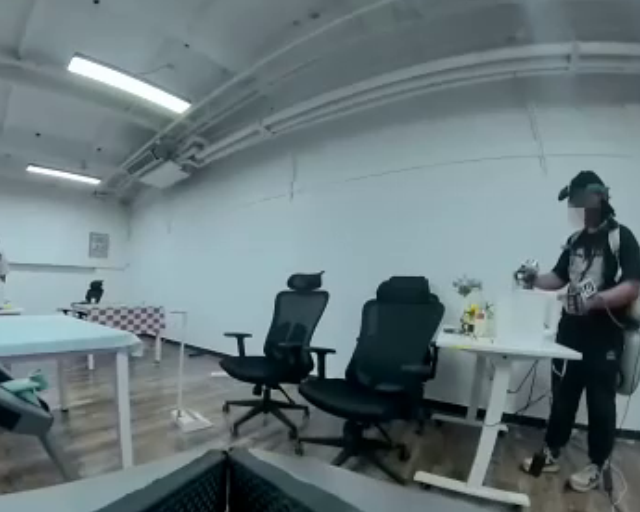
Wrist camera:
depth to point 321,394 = 1.28 metres.
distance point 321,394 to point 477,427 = 1.51 metres.
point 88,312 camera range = 2.33 metres.
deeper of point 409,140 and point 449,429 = Point 409,140.
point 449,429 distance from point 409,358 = 0.89 metres.
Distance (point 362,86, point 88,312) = 3.56 metres.
